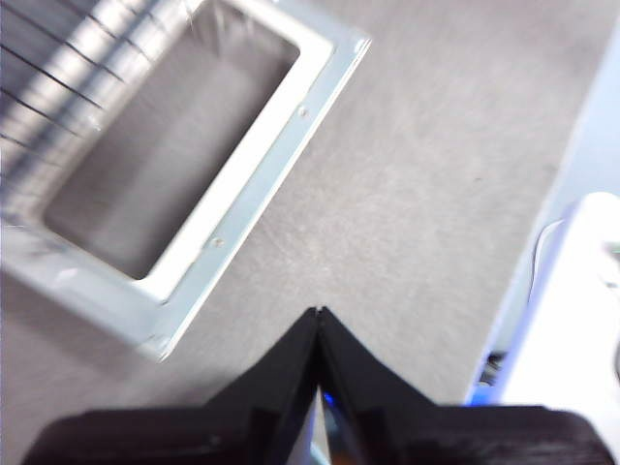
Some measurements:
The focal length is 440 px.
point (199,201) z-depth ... 0.357 m.
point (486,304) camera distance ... 0.381 m.
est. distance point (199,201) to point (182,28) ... 0.153 m.
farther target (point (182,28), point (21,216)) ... Point (182,28).
